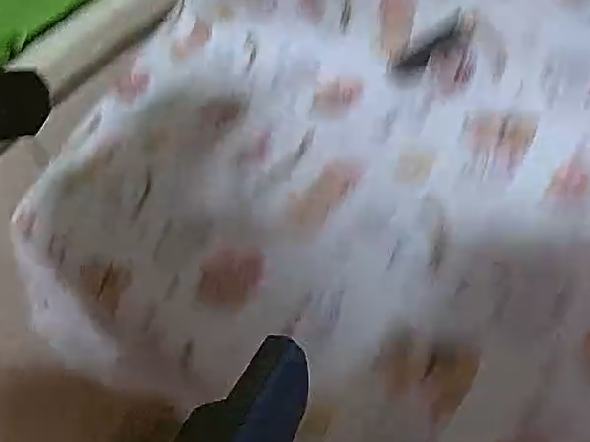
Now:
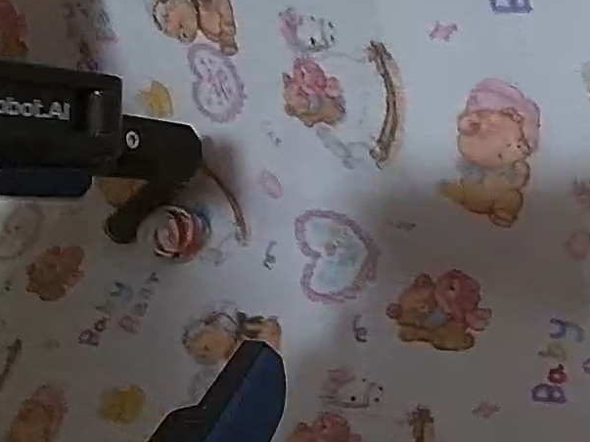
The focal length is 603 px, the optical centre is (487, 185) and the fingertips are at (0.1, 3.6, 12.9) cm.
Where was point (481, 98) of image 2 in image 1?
out of view
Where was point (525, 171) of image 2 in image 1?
out of view
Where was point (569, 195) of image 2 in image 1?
out of view
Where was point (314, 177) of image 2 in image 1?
[563, 30]
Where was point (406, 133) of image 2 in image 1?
out of view
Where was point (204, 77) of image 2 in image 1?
out of view
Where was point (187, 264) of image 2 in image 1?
[456, 90]
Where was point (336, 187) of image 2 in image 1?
[578, 36]
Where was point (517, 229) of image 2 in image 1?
out of view
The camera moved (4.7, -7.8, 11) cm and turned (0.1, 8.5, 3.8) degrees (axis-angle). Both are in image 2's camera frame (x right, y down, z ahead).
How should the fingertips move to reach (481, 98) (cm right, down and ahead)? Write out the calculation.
Same point in image 1: out of view, so can't triangulate
Depth by eye ≈ 16.2 cm
Right of the camera = (x − centre x) × depth ÷ focal length = (481 − 487) × 16.2 ÷ 603 = -0.2 cm
Down from the camera = (y − centre y) × depth ÷ focal length = (98 − 185) × 16.2 ÷ 603 = -2.3 cm
From the fingertips = (right, down, depth) − fingertips = (-0.2, -2.3, 16.2) − (0.1, 3.6, 12.9) = (-0.3, -5.9, 3.3) cm
If I closed now, would that point be between the fingertips? no
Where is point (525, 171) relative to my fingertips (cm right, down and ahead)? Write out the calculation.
Same point in image 1: out of view, so can't triangulate
Depth by eye ≈ 17.4 cm
Right of the camera = (x − centre x) × depth ÷ focal length = (525 − 487) × 17.4 ÷ 603 = 1.1 cm
Down from the camera = (y − centre y) × depth ÷ focal length = (171 − 185) × 17.4 ÷ 603 = -0.4 cm
From the fingertips = (right, down, depth) − fingertips = (1.1, -0.4, 17.4) − (0.1, 3.6, 12.9) = (1.0, -4.0, 4.5) cm
If I closed now, would that point be between the fingertips? no
